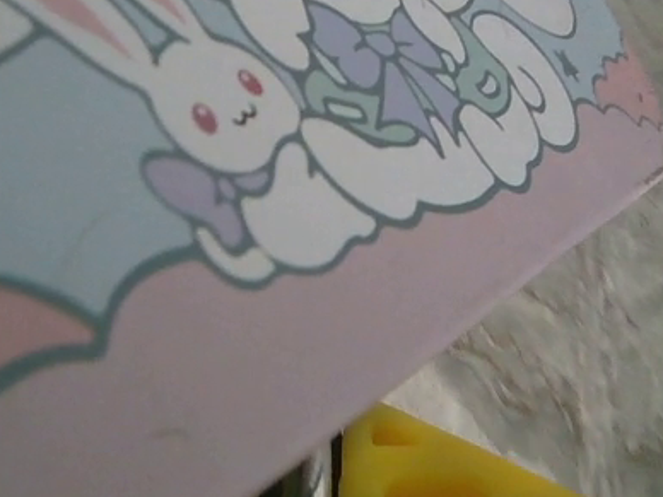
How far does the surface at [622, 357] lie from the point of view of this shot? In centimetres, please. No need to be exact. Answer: Approximately 36 centimetres.
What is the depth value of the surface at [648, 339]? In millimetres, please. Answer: The depth is 392 millimetres.
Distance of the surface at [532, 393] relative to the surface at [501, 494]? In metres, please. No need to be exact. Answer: Estimated: 0.22 metres.
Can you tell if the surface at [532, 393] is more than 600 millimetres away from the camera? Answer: no
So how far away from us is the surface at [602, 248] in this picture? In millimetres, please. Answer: It's about 362 millimetres away.
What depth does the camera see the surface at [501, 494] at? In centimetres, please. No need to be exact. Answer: I'd estimate 7 centimetres.
